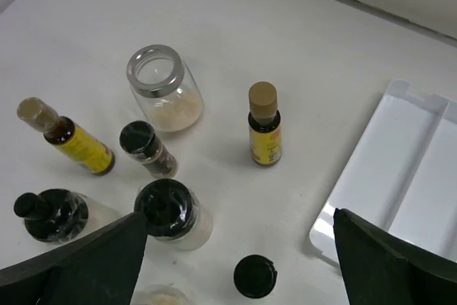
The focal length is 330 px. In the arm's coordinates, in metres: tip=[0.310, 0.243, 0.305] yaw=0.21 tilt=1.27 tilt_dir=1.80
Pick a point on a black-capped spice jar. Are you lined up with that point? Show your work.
Black-capped spice jar: at (255, 276)
Where the gripper would land if it went straight down: (256, 265)
Gap right in the picture ≈ -0.001 m
Gap up in the picture ≈ -0.010 m
Picture right, in the arm's axes = (cos(yaw), sin(yaw)) = (cos(0.21), sin(0.21)) = (0.978, 0.208)
Picture up, in the arm's axes = (-sin(yaw), cos(yaw)) = (-0.208, 0.978)
Move = gap right * picture right + gap up * picture up = -0.001 * (0.978, 0.208) + (-0.010) * (-0.208, 0.978) = (0.001, -0.010) m
New position = tip + move = (0.310, 0.243) + (0.001, -0.010) = (0.311, 0.233) m
Length of the move = sqrt(0.001^2 + (-0.010)^2) = 0.010 m
Lined up (within 0.02 m)? 0.010 < 0.02, so yes
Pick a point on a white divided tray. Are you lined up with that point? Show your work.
White divided tray: at (431, 182)
Where the gripper would land if it went straight down: (256, 265)
Gap right in the picture ≈ 0.229 m
Gap up in the picture ≈ 0.115 m
Picture right, in the arm's axes = (cos(yaw), sin(yaw)) = (cos(0.21), sin(0.21)) = (0.978, 0.208)
Picture up, in the arm's axes = (-sin(yaw), cos(yaw)) = (-0.208, 0.978)
Move = gap right * picture right + gap up * picture up = 0.229 * (0.978, 0.208) + 0.115 * (-0.208, 0.978) = (0.200, 0.160) m
New position = tip + move = (0.310, 0.243) + (0.200, 0.160) = (0.510, 0.403) m
Length of the move = sqrt(0.200^2 + 0.160^2) = 0.256 m
Lined up (within 0.02 m)? 0.256 >= 0.02, so no
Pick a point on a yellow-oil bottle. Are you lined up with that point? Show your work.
Yellow-oil bottle: at (264, 125)
Where the gripper would land if it went straight down: (256, 265)
Gap right in the picture ≈ 0.010 m
Gap up in the picture ≈ 0.145 m
Picture right, in the arm's axes = (cos(yaw), sin(yaw)) = (cos(0.21), sin(0.21)) = (0.978, 0.208)
Picture up, in the arm's axes = (-sin(yaw), cos(yaw)) = (-0.208, 0.978)
Move = gap right * picture right + gap up * picture up = 0.010 * (0.978, 0.208) + 0.145 * (-0.208, 0.978) = (-0.020, 0.144) m
New position = tip + move = (0.310, 0.243) + (-0.020, 0.144) = (0.290, 0.387) m
Length of the move = sqrt((-0.020)^2 + 0.144^2) = 0.145 m
Lined up (within 0.02 m)? 0.145 >= 0.02, so no
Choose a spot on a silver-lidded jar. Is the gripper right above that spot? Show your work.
Silver-lidded jar: at (160, 86)
Where the gripper would land if it went straight down: (256, 265)
Gap right in the picture ≈ -0.110 m
Gap up in the picture ≈ 0.205 m
Picture right, in the arm's axes = (cos(yaw), sin(yaw)) = (cos(0.21), sin(0.21)) = (0.978, 0.208)
Picture up, in the arm's axes = (-sin(yaw), cos(yaw)) = (-0.208, 0.978)
Move = gap right * picture right + gap up * picture up = -0.110 * (0.978, 0.208) + 0.205 * (-0.208, 0.978) = (-0.150, 0.178) m
New position = tip + move = (0.310, 0.243) + (-0.150, 0.178) = (0.160, 0.421) m
Length of the move = sqrt((-0.150)^2 + 0.178^2) = 0.233 m
Lined up (within 0.02 m)? 0.233 >= 0.02, so no
